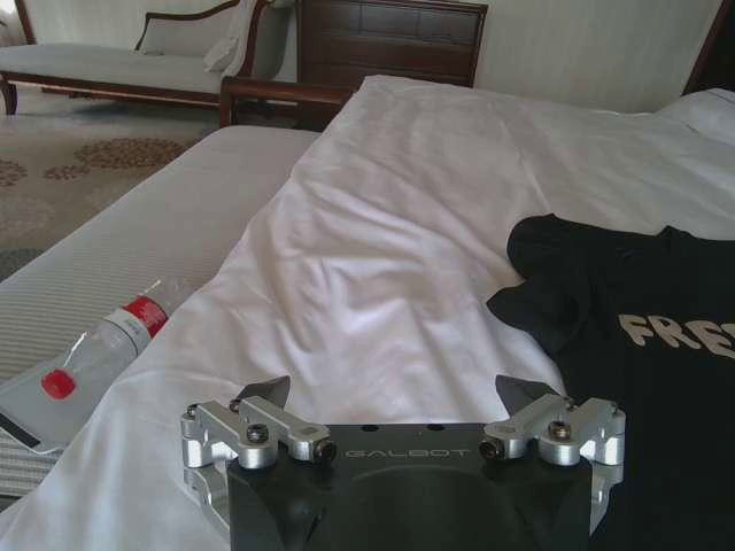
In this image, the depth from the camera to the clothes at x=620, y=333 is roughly 0.390 m.
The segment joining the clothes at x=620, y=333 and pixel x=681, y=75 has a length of 3.734 m.
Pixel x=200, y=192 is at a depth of 1.077 m.
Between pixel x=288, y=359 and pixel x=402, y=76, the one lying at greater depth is pixel x=402, y=76.
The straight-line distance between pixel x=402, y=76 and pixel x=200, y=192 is 2.214 m.
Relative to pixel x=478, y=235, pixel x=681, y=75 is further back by 2.583 m.
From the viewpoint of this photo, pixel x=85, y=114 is 3.128 m away.
